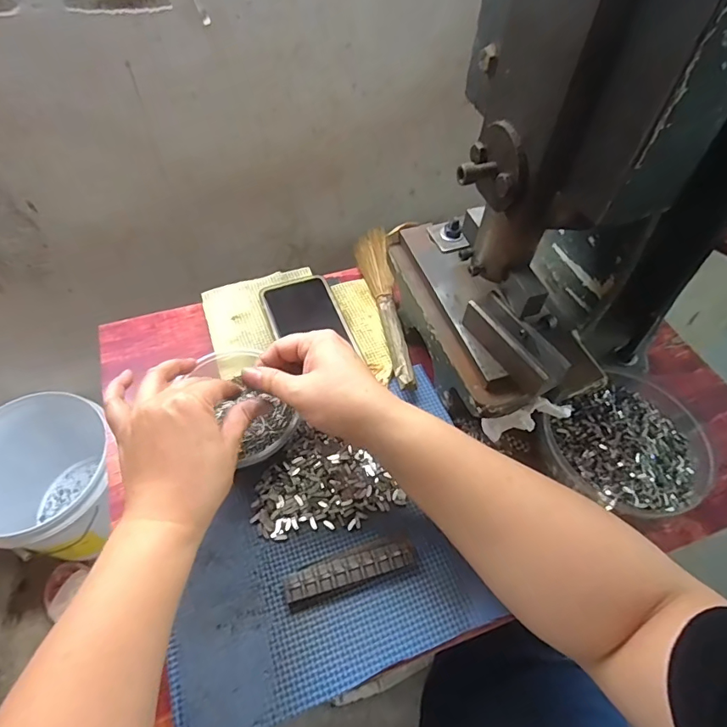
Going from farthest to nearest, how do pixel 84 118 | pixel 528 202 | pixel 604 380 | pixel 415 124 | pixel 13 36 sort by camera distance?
pixel 415 124 > pixel 84 118 > pixel 13 36 > pixel 604 380 > pixel 528 202

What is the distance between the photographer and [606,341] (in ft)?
1.61

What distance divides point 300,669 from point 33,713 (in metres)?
0.17

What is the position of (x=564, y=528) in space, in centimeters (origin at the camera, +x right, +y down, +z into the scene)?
(12.9, 10.6, 30.7)

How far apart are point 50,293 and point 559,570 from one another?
0.76 meters

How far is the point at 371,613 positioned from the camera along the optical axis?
0.35 m

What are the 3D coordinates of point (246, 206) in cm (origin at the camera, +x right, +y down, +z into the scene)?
(-16.0, -21.4, 64.3)

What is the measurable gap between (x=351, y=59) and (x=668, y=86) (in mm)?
407

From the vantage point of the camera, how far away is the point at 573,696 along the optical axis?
39.9 cm

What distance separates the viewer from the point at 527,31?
0.28 meters

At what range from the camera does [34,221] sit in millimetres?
604

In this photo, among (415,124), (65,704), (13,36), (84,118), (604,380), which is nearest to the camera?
(65,704)

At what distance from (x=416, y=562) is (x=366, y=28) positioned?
0.53 m

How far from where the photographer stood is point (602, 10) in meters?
0.23

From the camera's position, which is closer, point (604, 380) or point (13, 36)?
point (604, 380)

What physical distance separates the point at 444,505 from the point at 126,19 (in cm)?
53.7

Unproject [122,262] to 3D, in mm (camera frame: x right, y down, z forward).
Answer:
(-344, -144, 670)

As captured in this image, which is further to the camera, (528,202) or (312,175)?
(312,175)

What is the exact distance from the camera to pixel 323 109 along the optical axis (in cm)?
56.2

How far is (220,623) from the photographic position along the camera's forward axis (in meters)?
0.34

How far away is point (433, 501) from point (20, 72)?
1.887ft

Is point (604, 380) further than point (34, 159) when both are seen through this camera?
No

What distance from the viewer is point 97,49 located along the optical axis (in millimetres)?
474
